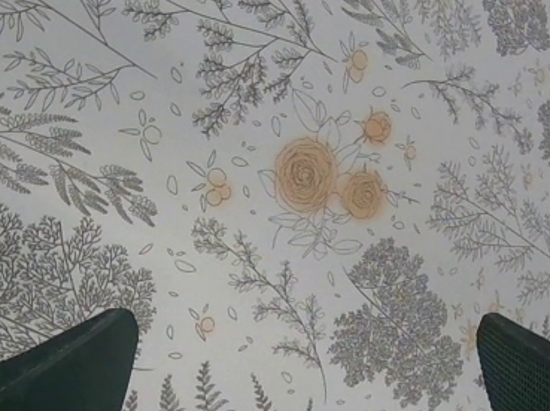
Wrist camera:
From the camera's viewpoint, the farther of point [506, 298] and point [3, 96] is point [506, 298].
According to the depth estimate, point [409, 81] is 0.344 metres from the camera.
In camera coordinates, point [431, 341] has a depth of 0.368 metres.
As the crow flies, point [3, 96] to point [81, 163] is 0.038 metres.
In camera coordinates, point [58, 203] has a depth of 0.248 metres.
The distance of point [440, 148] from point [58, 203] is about 0.225 metres.
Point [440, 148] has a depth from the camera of 0.361 metres.
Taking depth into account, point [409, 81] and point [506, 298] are 0.174 metres apart.
